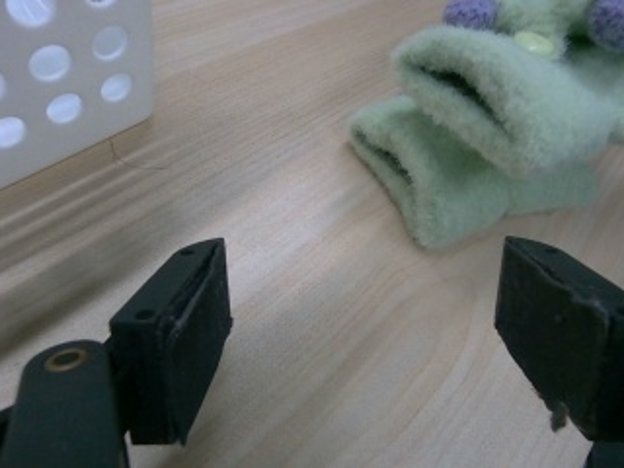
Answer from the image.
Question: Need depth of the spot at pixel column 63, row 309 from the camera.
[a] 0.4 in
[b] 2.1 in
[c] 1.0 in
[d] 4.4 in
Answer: d

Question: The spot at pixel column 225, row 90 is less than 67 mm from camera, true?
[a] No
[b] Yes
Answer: a

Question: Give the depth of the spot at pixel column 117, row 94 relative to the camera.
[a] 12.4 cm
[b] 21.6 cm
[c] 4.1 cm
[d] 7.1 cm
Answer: a

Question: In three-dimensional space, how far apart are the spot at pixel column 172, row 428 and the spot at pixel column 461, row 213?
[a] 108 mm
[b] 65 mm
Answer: a

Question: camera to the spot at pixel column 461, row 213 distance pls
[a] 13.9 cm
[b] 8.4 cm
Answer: a

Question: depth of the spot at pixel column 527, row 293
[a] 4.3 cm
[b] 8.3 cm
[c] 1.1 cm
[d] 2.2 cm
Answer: b

